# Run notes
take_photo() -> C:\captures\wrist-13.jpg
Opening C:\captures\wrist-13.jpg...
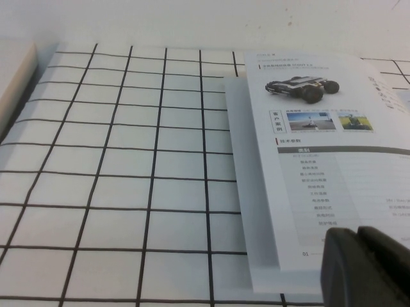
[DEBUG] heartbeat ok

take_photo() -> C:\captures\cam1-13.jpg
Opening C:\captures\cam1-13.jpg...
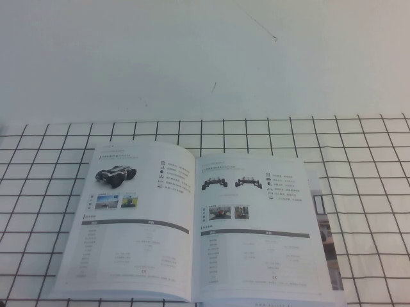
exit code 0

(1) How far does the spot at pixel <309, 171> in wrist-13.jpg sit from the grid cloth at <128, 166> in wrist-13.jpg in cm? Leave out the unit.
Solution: 16.2
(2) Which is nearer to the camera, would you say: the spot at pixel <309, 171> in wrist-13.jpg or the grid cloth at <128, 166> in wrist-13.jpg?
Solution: spot at pixel <309, 171> in wrist-13.jpg
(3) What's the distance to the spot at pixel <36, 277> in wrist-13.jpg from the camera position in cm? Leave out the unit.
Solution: 26.5
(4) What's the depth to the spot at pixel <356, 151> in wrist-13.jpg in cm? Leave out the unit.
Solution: 31.5
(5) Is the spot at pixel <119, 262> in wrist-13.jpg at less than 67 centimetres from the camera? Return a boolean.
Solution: True
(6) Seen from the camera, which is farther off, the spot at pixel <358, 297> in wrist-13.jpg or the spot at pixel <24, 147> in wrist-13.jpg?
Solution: spot at pixel <24, 147> in wrist-13.jpg
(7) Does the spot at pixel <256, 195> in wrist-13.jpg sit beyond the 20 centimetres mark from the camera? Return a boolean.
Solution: True
